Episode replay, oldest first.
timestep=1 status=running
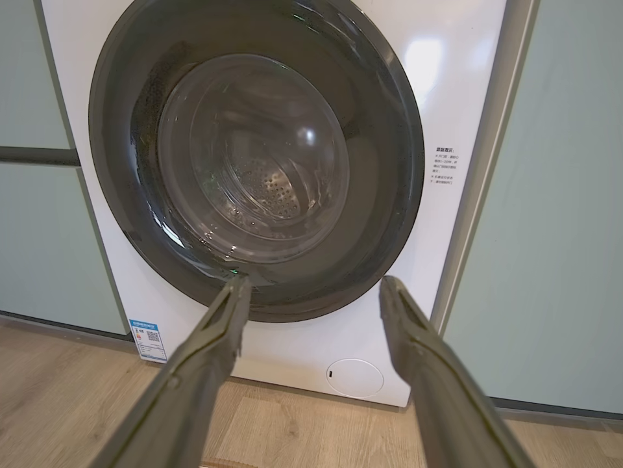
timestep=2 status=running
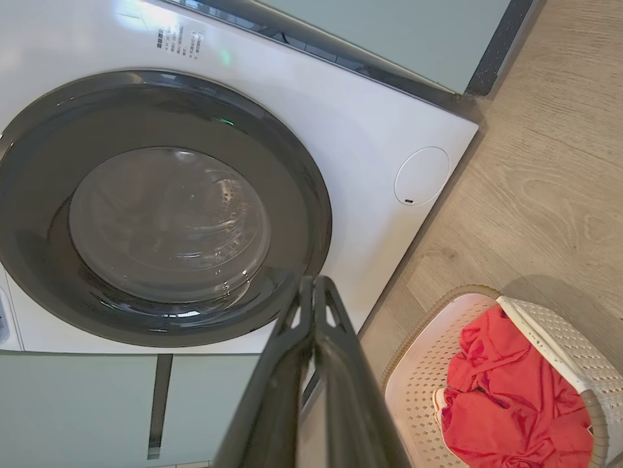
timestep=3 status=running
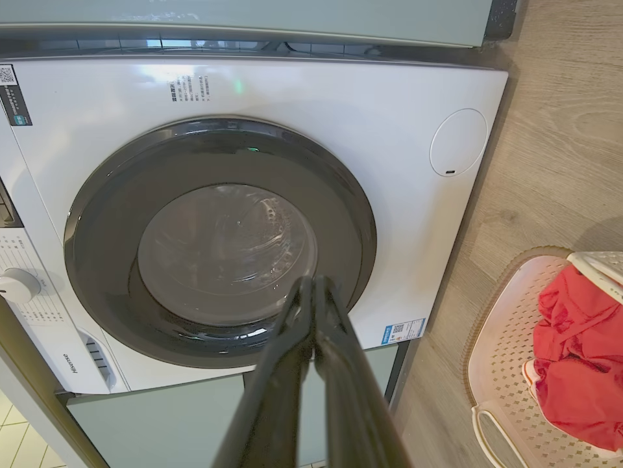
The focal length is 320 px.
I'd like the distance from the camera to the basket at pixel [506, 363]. It's 48.8 cm away.
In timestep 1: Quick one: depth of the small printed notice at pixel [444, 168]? Roughly 43.9 cm.
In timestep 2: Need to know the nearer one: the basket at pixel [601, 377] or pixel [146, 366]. That's the basket at pixel [601, 377].
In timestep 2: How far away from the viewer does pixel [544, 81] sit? Looks like 49.8 cm.
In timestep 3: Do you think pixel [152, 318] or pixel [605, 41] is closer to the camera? Pixel [605, 41], it seems.
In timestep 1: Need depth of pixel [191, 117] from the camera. Roughly 47.6 cm.
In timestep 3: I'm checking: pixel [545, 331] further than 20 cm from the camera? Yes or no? Yes.
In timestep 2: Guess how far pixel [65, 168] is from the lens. 41.7 cm or so.
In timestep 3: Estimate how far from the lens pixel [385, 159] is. It's roughly 53.5 cm from the lens.
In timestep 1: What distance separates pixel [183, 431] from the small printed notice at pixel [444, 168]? It's about 44.7 cm.
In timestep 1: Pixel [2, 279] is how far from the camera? I'd estimate 72.6 cm.
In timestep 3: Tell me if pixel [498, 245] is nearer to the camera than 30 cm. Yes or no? No.
